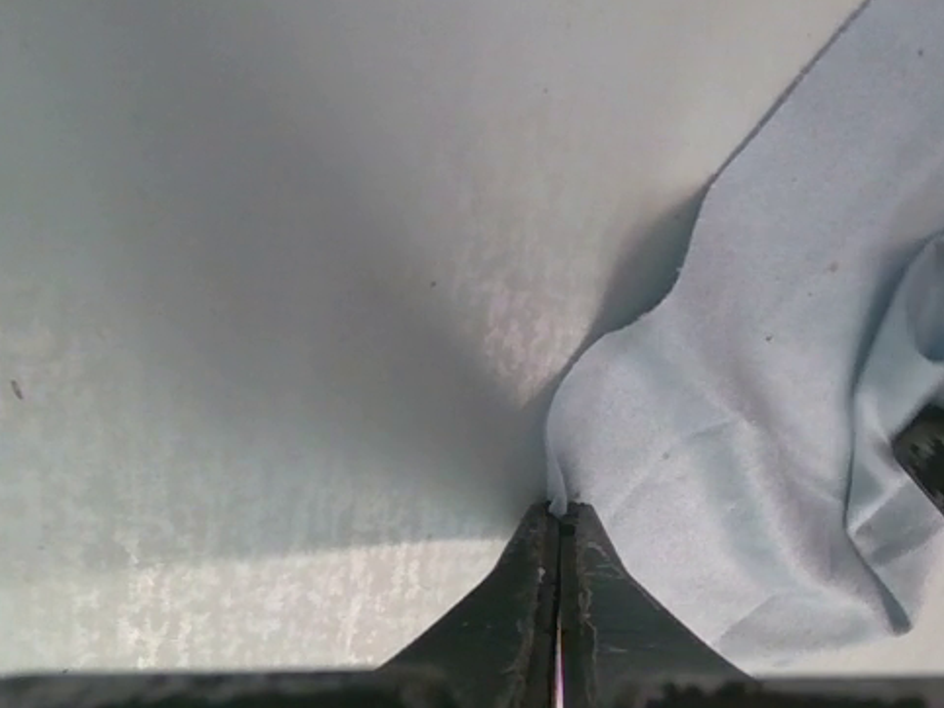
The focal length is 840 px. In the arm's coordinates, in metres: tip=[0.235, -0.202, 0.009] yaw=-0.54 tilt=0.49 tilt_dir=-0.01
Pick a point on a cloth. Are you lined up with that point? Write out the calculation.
Cloth: pixel (728, 415)
Going straight down, the gripper lands at: (554, 510)
Gap right in the image ≈ 0.034 m
Gap up in the image ≈ 0.012 m
Image right, in the arm's axes = (cos(yaw), sin(yaw)) = (cos(-0.54), sin(-0.54)) = (0.858, -0.514)
Image up, in the arm's axes = (-sin(yaw), cos(yaw)) = (0.514, 0.858)
Move = gap right × image right + gap up × image up = 0.034 × (0.858, -0.514) + 0.012 × (0.514, 0.858) = (0.035, -0.007) m
Target = tip + move = (0.235, -0.202) + (0.035, -0.007) = (0.270, -0.209) m
Length of the move = √(0.035² + (-0.007)²) = 0.036 m
Lined up (within 0.02 m)? 0.036 ≥ 0.02, so no
